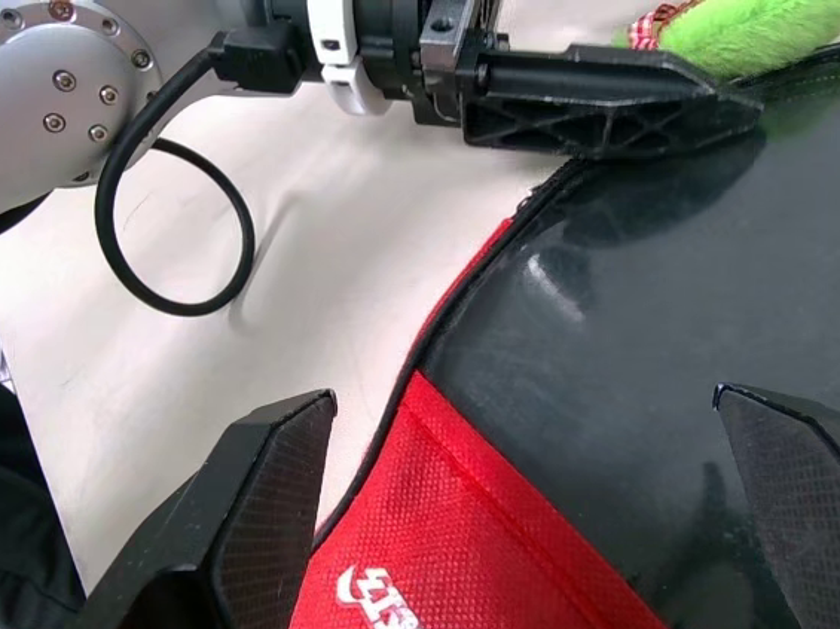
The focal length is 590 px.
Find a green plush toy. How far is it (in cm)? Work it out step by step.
Pixel: (733, 37)
Opposite edges: (619, 39), (833, 39)
Size in pixels = 833 − 619 = 214 px
Physical size ≈ 6.2 cm
Distance = focal length × physical size / size in pixels = 590 × 6.2 / 214 = 17.1 cm
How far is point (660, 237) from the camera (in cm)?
16.7
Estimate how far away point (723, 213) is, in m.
0.162
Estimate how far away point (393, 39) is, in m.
0.164
